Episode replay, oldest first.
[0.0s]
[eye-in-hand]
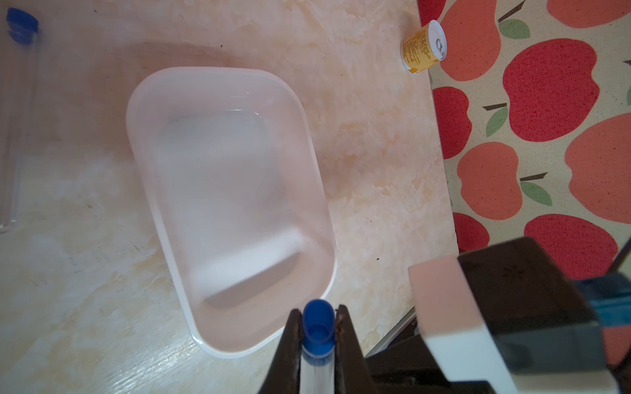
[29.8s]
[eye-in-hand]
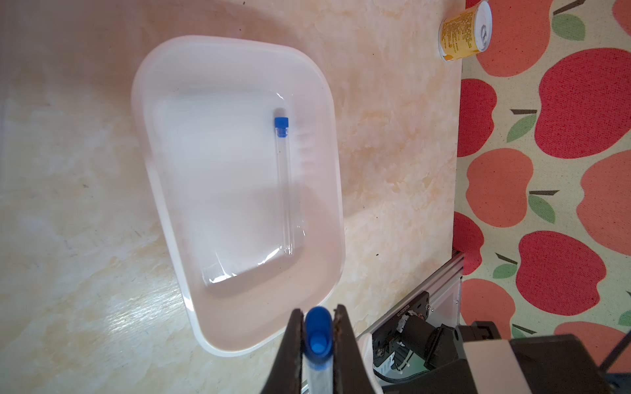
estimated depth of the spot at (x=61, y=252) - 0.17 m
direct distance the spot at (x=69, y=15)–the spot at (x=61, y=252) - 0.16 m
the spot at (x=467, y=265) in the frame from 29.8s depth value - 0.65 m
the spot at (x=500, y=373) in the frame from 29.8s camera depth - 0.09 m
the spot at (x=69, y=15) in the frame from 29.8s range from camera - 0.16 m
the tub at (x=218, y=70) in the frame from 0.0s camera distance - 0.20 m
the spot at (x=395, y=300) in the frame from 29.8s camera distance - 0.47 m
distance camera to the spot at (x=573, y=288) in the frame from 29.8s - 0.48 m
